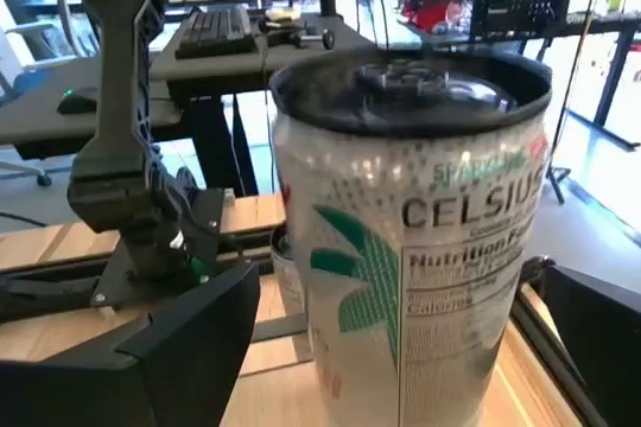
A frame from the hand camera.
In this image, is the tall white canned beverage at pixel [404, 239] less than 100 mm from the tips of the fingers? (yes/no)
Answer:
Yes
